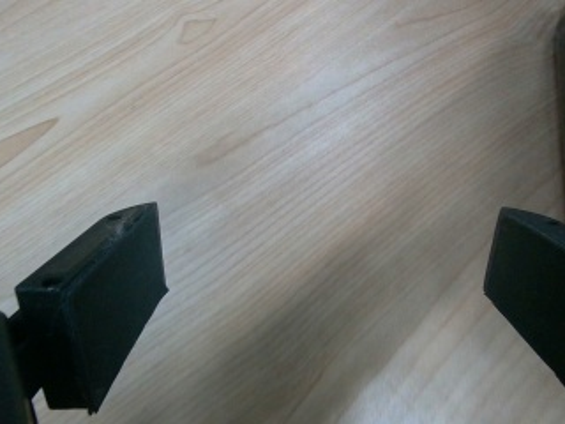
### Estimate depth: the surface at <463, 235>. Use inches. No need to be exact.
Close to 6 in.

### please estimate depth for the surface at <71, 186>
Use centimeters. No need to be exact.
About 15 cm from the camera.

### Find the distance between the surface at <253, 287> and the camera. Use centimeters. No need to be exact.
Close to 14 cm.

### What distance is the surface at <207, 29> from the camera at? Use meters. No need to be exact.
Around 0.18 m.

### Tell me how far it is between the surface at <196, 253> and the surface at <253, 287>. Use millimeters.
Straight line: 25 mm.

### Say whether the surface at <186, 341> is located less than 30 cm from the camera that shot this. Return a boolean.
True

